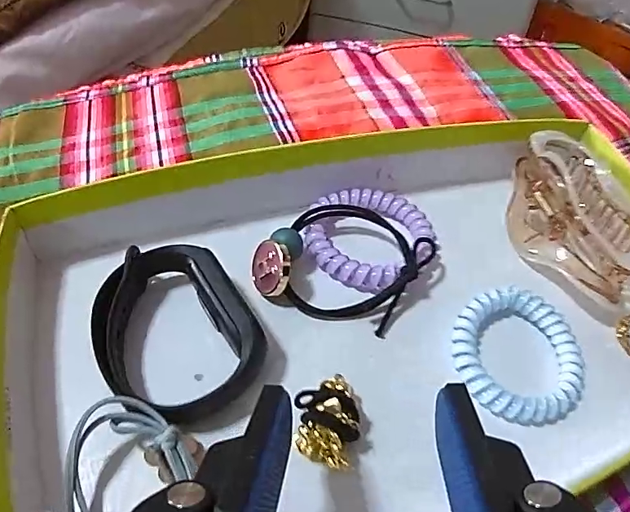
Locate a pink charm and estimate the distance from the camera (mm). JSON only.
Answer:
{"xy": [275, 268], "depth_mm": 180}

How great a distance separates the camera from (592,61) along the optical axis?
35.1 cm

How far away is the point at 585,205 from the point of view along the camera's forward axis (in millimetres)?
190

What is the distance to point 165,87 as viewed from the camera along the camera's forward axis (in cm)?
26.5

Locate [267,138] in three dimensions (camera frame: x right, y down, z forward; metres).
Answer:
(-0.023, -0.057, 0.237)

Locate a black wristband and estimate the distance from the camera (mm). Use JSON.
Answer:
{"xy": [178, 333], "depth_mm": 175}

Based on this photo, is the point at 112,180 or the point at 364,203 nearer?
the point at 112,180

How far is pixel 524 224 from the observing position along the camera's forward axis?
20.5 cm

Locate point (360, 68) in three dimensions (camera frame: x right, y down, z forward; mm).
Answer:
(26, -111, 284)

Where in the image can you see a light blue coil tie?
[517, 354]

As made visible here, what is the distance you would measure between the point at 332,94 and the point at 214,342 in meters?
0.157

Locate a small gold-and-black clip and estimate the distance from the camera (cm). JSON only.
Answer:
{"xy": [330, 423], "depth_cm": 14.6}

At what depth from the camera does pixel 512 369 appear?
173 millimetres

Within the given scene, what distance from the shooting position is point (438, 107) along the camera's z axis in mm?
273

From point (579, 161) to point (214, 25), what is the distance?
54.9cm

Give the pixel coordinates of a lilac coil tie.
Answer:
(369, 240)

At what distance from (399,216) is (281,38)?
2.303ft

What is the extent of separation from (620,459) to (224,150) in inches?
8.13

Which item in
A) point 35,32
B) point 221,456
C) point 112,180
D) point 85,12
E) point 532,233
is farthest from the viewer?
point 85,12

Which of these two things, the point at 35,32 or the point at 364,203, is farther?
the point at 35,32

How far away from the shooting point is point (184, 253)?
174mm

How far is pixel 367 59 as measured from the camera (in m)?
0.296
